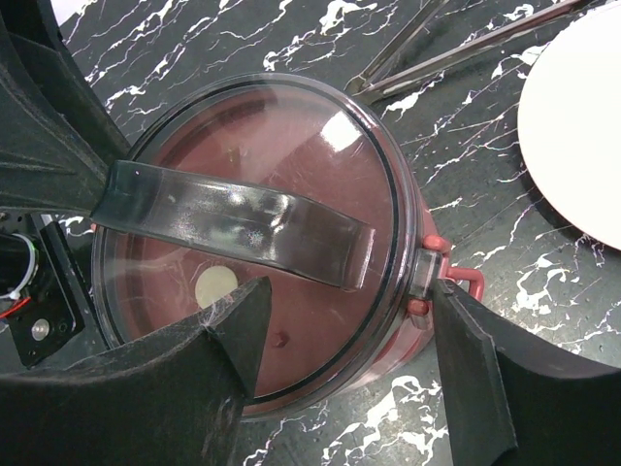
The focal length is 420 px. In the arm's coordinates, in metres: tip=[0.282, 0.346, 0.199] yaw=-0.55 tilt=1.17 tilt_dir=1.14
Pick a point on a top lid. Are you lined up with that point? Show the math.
Top lid: pixel (269, 130)
Where the gripper would land, going straight down: (349, 287)
Offset right in the image: about -0.037 m
Offset up in the image: about 0.069 m
Image right, in the arm's axes = (cos(yaw), sin(yaw)) = (cos(-0.55), sin(-0.55)) = (0.853, -0.523)
Image up, in the arm's axes = (-sin(yaw), cos(yaw)) = (0.523, 0.853)
Move = offset right * image right + offset up * image up = -0.037 * (0.853, -0.523) + 0.069 * (0.523, 0.853) = (0.005, 0.078) m
Target = tip + move = (0.282, 0.346) + (0.005, 0.078) = (0.287, 0.424) m
Length of the move = sqrt(0.005^2 + 0.078^2) = 0.078 m
Lined up (within 0.02 m)? 0.078 >= 0.02, so no
